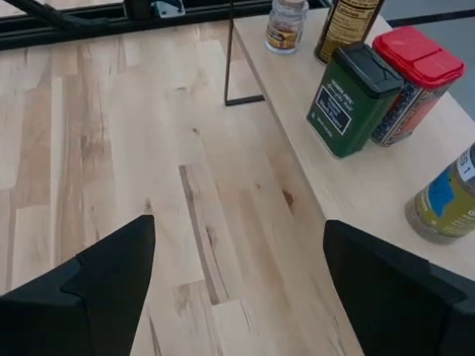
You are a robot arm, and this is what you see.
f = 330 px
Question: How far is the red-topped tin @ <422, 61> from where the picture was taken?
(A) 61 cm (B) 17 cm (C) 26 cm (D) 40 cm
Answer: C

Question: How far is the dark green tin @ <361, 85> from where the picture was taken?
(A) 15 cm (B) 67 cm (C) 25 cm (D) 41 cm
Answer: C

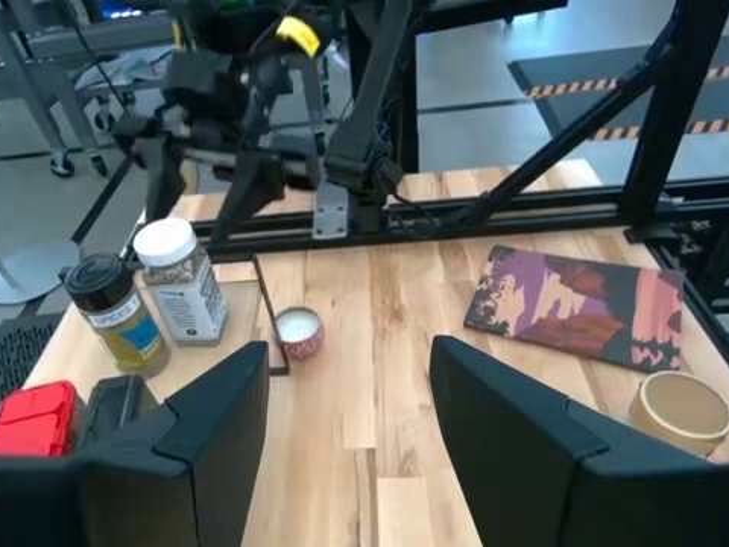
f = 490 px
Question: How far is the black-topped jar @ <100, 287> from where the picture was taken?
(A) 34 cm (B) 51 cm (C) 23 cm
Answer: A

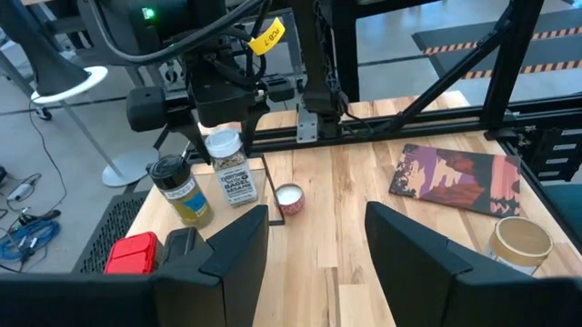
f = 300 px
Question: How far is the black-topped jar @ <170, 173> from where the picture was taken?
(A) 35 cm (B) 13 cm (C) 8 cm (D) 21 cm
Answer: A

